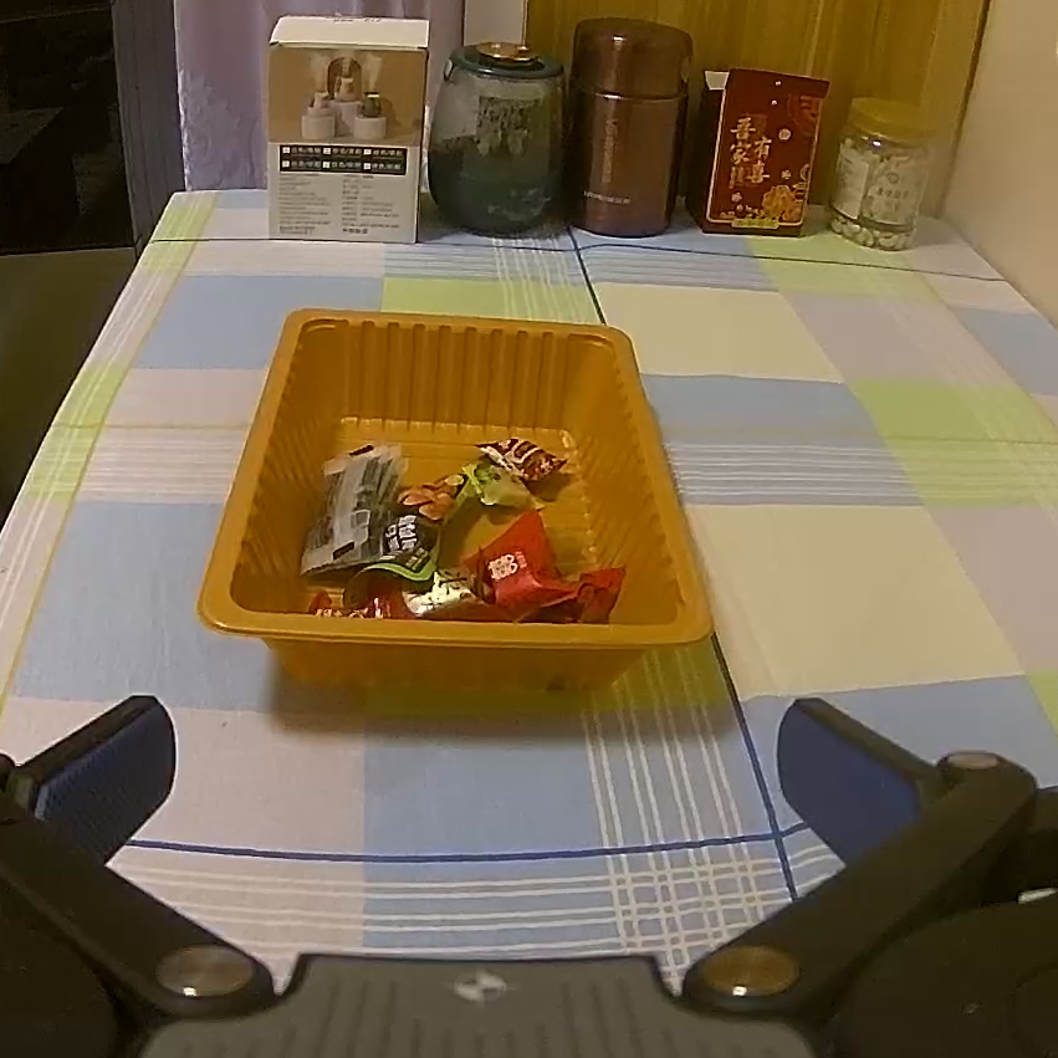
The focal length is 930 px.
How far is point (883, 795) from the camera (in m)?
0.100
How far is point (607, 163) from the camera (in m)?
0.816
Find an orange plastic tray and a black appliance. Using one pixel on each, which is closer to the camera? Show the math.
Orange plastic tray: pixel (437, 386), depth: about 58.6 cm
Black appliance: pixel (21, 55), depth: about 83.2 cm
Comparison: 58.6 < 83.2
Closer to the camera: orange plastic tray
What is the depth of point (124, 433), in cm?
56.6
